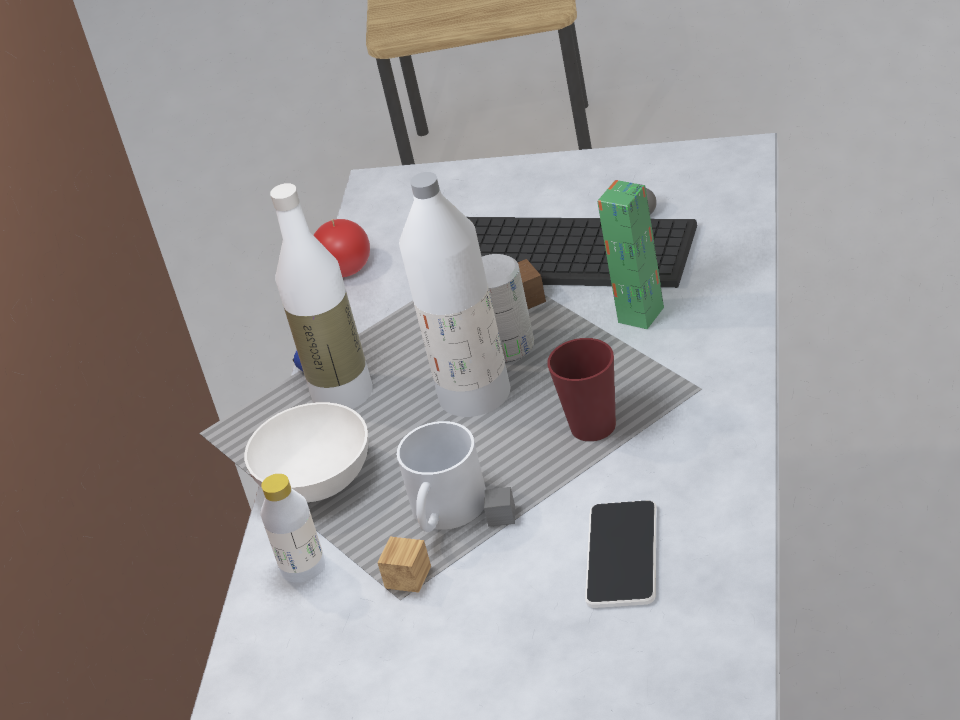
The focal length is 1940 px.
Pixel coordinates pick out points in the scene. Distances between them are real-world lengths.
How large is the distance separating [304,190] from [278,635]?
2.500 m

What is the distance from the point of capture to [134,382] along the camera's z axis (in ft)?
9.157

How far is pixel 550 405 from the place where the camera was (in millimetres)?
2294

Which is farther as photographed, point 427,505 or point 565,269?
point 565,269

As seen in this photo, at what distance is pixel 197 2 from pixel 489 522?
3459 millimetres

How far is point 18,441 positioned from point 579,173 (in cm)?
83.3

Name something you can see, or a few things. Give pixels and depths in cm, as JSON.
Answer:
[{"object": "block", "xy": [499, 506], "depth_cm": 213.3}]

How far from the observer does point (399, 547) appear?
6.872 ft

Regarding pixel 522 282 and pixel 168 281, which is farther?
pixel 168 281

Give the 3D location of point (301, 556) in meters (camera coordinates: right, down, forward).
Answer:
(-0.194, 0.214, 2.117)

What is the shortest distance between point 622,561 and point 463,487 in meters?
0.197

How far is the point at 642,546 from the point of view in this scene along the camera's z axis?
2.076 metres

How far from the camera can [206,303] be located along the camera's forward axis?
4200mm

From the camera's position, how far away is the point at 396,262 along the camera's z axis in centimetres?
257.9

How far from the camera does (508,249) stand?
252.7cm

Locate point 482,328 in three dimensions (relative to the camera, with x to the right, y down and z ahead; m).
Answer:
(0.003, -0.036, 2.238)

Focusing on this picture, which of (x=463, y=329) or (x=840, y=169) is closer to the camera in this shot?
(x=463, y=329)

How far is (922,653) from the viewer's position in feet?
10.156
